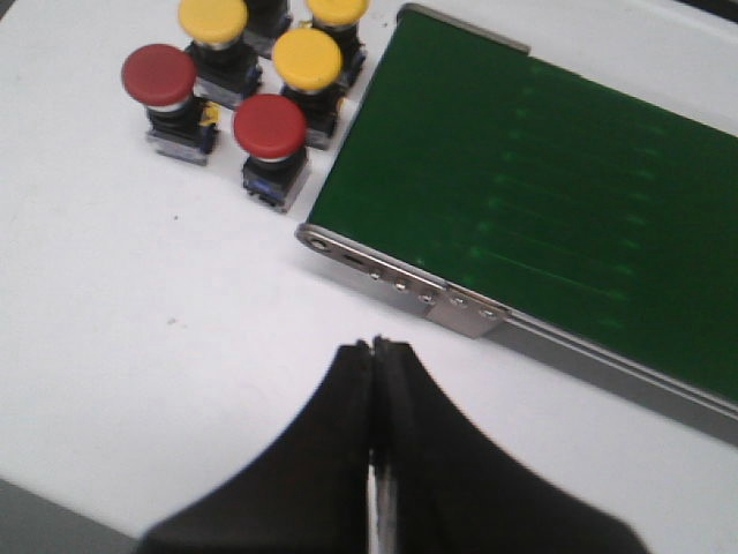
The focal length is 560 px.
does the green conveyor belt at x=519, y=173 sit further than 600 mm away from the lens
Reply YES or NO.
NO
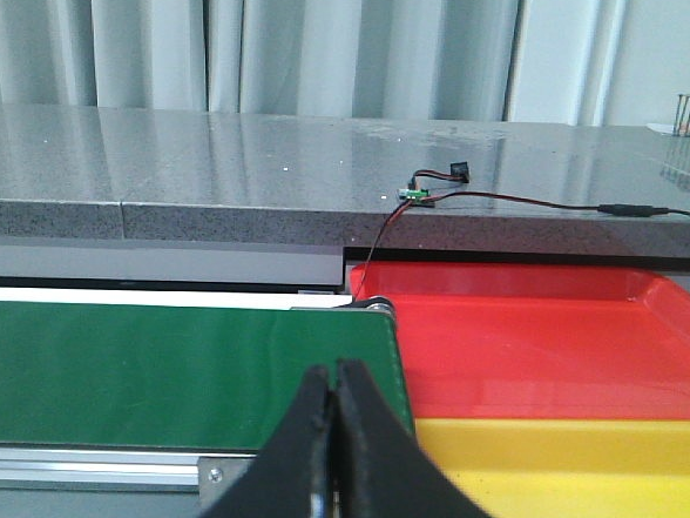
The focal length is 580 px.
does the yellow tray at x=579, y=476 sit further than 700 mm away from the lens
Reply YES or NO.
NO
